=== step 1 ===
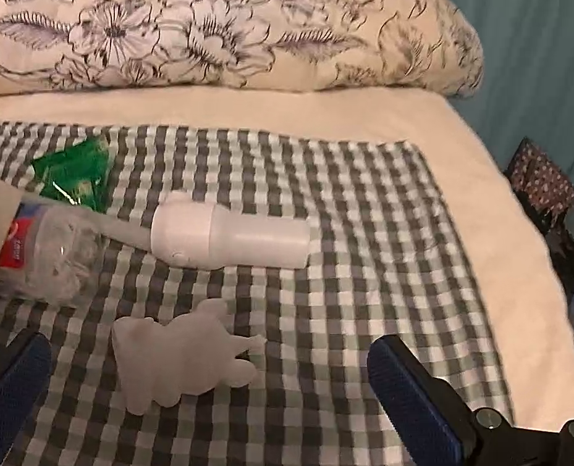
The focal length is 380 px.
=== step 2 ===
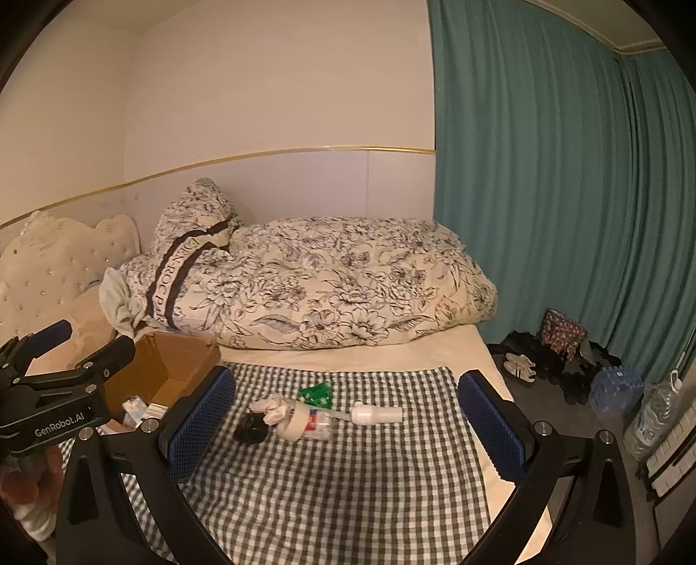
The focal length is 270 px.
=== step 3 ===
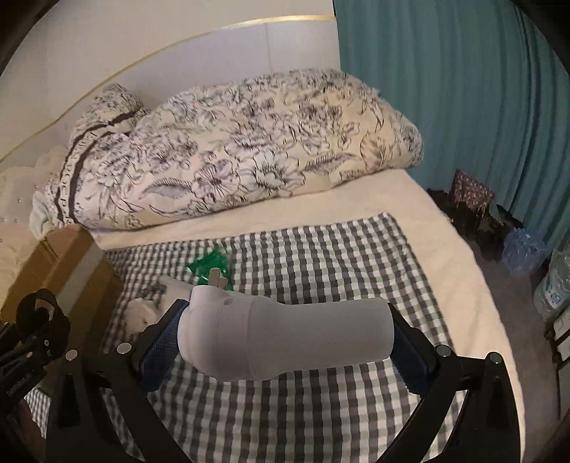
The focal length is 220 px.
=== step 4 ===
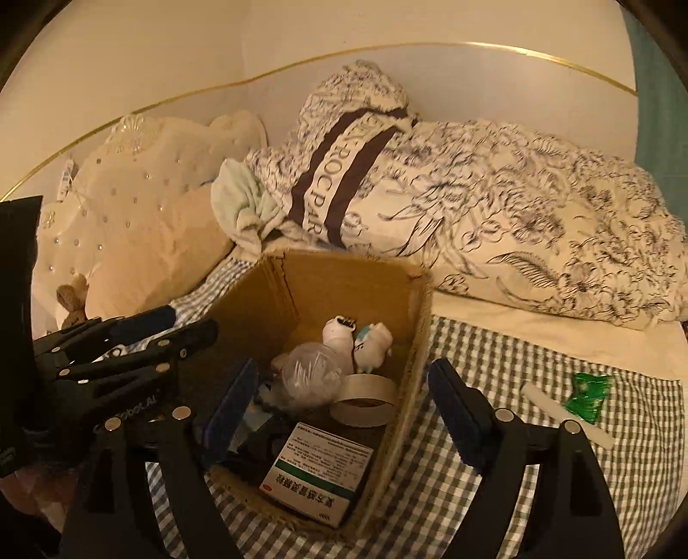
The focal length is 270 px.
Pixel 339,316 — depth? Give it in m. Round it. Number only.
0.38
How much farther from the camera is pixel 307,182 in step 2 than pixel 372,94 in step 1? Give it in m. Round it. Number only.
0.79
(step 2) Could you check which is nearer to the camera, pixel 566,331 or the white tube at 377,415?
white tube at 377,415
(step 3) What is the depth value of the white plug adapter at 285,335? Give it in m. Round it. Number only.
0.09
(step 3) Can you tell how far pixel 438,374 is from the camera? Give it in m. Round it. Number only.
0.05
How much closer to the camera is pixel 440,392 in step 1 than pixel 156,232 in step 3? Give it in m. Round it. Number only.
0.37
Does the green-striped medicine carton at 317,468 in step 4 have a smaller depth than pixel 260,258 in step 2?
Yes.
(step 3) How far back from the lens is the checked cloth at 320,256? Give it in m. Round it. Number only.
0.32
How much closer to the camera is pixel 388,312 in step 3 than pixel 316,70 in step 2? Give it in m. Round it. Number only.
0.91
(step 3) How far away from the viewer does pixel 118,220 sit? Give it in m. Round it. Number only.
0.42
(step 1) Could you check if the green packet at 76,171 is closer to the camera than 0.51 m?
Yes.
